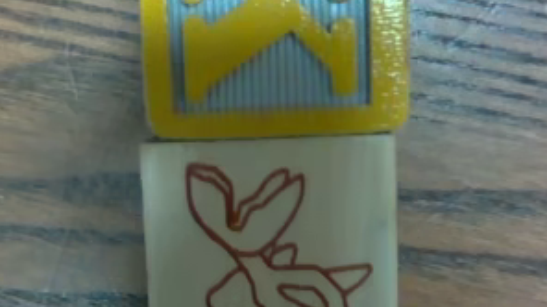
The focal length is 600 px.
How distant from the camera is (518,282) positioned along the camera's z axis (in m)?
0.10

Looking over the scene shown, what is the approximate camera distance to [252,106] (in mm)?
69

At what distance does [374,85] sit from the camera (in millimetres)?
70

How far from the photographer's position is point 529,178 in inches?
4.06

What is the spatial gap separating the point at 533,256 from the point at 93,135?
75mm

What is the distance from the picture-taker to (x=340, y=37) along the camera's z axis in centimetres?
6.9

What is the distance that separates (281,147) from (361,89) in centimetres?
1.1

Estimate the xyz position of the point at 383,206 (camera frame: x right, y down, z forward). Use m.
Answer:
(0.012, 0.006, 0.071)

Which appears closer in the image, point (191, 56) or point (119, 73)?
point (191, 56)

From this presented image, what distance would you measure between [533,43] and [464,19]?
0.036 ft

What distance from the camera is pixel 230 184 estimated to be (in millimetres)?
70

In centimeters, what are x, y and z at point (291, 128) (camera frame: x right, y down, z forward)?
(0.2, -0.3, 7.0)

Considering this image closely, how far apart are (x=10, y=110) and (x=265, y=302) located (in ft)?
0.19

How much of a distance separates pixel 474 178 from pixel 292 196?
0.144ft

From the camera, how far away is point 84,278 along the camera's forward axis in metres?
0.10

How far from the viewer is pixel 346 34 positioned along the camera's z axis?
0.225 feet

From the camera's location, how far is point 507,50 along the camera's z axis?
0.10 metres

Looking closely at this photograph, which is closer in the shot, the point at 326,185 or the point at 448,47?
the point at 326,185

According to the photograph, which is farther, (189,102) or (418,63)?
(418,63)

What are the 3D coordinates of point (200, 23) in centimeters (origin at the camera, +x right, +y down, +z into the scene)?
(-0.8, -1.5, 6.8)
